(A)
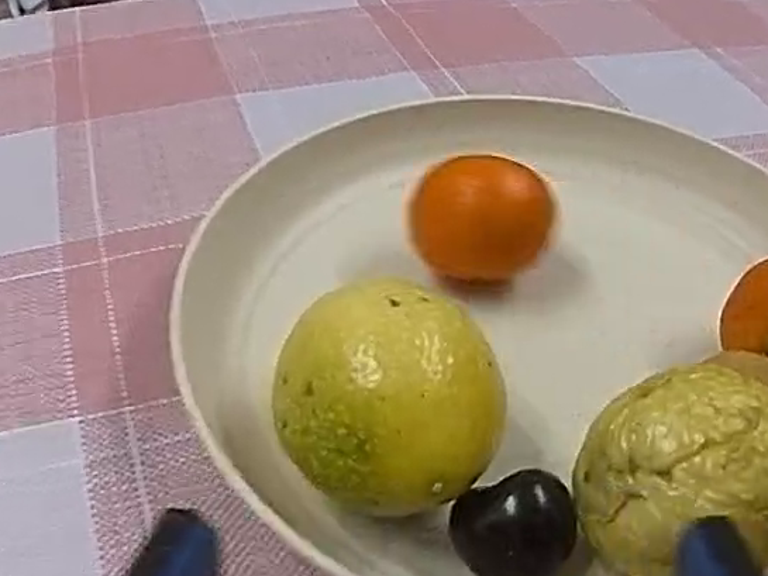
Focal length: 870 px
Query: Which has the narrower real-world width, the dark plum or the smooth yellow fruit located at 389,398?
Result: dark plum
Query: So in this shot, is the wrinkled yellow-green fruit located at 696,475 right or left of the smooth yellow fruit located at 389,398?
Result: right
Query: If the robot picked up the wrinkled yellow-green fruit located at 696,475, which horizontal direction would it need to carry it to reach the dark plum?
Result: left
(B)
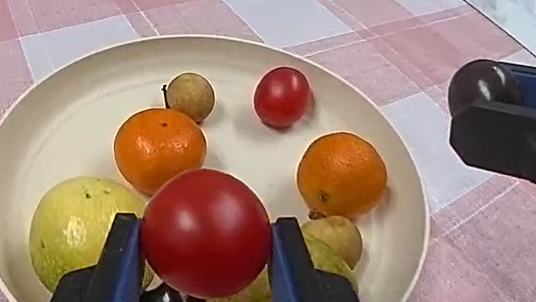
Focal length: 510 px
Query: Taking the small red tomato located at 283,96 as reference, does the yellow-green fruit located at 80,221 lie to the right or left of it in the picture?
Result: left
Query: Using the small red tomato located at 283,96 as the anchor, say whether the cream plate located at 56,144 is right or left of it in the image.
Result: left
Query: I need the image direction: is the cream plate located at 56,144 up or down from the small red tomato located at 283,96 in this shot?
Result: down
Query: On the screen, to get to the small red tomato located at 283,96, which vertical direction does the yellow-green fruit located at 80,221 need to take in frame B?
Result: up
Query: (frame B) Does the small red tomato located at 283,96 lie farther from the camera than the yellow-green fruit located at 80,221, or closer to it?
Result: farther
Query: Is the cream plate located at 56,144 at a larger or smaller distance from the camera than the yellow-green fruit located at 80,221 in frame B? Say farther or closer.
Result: farther
